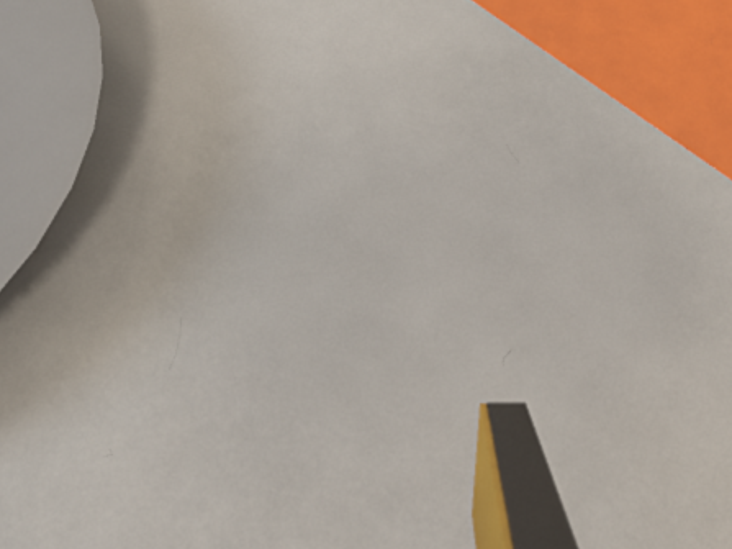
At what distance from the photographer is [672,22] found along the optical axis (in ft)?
4.12

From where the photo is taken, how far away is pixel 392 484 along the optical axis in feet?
0.56

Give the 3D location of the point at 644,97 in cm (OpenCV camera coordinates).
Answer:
(51.1, -32.4, 118.7)

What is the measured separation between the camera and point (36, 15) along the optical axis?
0.22 metres

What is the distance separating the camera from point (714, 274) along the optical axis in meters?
0.19

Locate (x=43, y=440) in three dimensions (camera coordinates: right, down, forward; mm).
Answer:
(-83, 43, 181)

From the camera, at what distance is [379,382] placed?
0.594 ft

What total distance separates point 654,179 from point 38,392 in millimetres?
187

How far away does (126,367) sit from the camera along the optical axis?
0.19 metres

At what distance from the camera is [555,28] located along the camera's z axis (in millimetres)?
1260

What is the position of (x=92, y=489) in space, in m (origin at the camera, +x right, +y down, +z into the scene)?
(-0.068, 0.054, 0.175)

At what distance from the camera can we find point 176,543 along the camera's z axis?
0.552ft

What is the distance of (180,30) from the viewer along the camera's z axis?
0.768 feet
